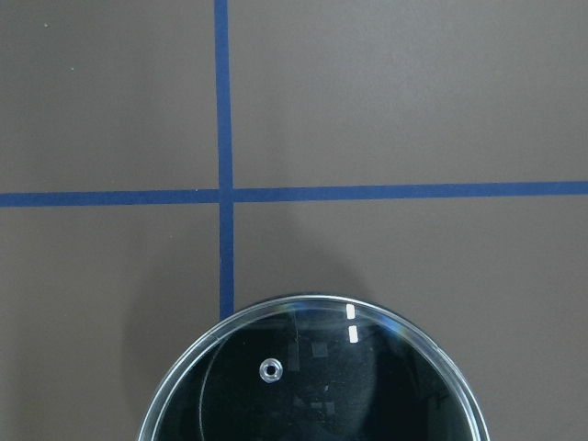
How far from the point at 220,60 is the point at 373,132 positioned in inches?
4.97

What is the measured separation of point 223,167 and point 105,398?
0.596 ft

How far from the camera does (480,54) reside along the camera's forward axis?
322 millimetres

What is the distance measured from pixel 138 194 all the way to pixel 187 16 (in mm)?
139

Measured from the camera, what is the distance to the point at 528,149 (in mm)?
316

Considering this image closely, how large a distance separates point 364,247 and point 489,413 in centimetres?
14.6

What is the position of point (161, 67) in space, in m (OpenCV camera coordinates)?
(-0.098, -0.115, 0.316)

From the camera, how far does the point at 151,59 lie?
317mm

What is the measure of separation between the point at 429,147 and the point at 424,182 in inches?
1.04

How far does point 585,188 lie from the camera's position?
0.315 m

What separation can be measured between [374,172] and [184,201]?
14.0 centimetres

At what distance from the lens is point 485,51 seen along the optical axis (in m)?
0.322

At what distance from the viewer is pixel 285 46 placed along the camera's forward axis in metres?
0.319

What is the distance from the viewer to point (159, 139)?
312 mm

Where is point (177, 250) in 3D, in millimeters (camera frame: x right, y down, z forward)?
(-83, 20, 306)

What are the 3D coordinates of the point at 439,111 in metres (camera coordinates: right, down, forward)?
(0.108, -0.082, 0.317)

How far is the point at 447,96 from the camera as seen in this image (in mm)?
318

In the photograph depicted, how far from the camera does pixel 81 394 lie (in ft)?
0.972
